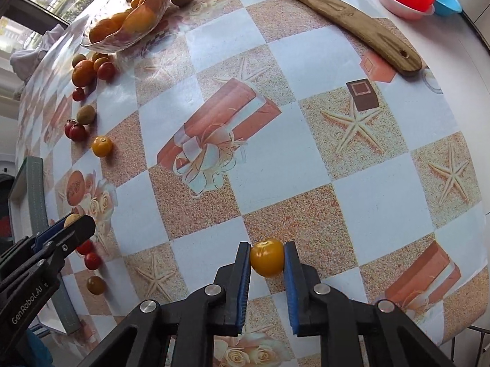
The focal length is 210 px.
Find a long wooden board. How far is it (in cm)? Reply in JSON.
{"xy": [405, 60], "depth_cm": 11.7}
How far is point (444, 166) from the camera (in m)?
0.121
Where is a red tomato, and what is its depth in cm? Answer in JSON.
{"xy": [92, 259], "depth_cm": 16.1}
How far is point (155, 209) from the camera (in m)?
0.161
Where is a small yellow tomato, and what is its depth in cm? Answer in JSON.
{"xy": [267, 253], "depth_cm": 11.0}
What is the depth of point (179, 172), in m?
0.157
